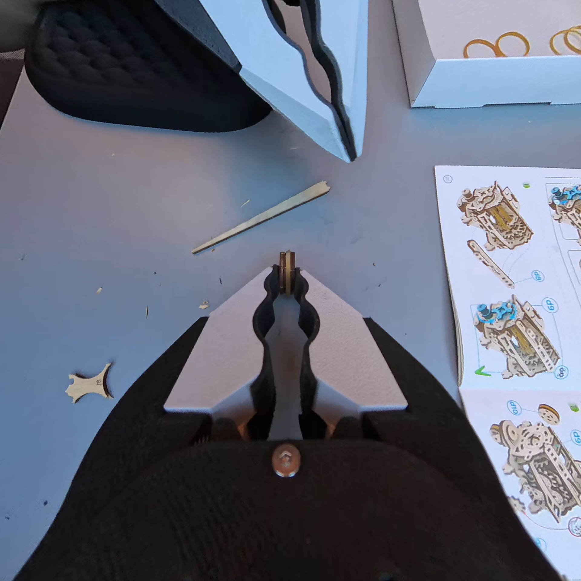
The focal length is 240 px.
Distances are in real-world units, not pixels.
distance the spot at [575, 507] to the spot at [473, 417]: 6.9 centimeters
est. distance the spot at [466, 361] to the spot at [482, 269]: 6.3 centimeters
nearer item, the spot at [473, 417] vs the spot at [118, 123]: the spot at [473, 417]
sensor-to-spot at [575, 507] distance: 13.6 centimeters
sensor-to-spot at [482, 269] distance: 16.3 centimeters
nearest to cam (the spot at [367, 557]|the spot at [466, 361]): the spot at [367, 557]
